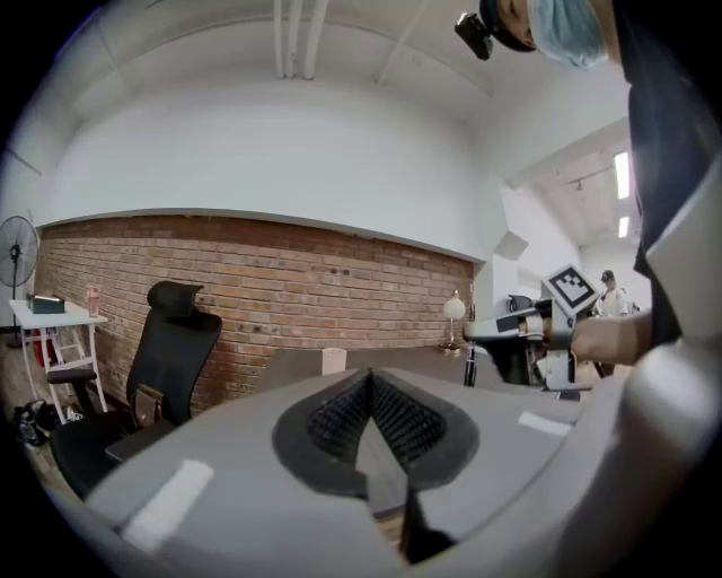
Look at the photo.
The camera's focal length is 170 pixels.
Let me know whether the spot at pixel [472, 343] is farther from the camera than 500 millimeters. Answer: No
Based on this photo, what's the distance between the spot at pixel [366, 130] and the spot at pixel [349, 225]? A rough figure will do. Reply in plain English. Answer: 769 millimeters
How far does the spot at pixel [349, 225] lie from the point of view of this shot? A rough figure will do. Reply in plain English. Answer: Depth: 850 millimeters.
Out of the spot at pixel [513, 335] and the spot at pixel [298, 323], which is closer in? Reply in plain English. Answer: The spot at pixel [513, 335] is closest.
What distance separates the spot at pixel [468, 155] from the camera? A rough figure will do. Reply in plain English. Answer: Depth: 1242 millimeters.
